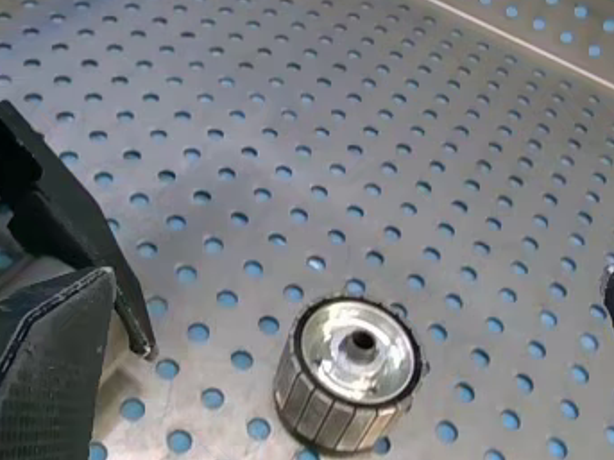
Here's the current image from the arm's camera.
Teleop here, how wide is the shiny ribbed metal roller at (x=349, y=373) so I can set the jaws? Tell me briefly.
Approximately 34 mm.
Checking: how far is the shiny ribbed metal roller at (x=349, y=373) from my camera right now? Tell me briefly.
It's roughly 180 mm from the lens.
